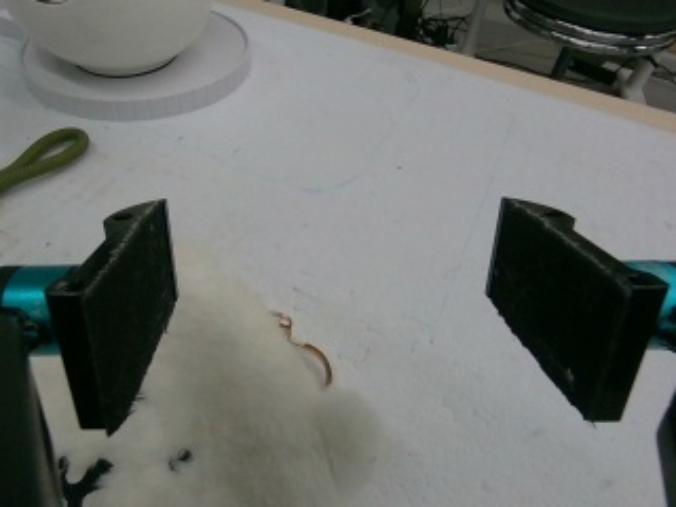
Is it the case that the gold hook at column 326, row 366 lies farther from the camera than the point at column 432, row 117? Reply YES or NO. NO
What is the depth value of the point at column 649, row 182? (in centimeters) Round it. 29 cm
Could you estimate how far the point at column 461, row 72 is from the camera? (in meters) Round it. 0.37 m
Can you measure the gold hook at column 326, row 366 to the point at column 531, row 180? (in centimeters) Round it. 18 cm
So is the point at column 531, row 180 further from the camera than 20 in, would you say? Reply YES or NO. NO
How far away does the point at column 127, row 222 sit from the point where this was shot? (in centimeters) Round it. 9 cm
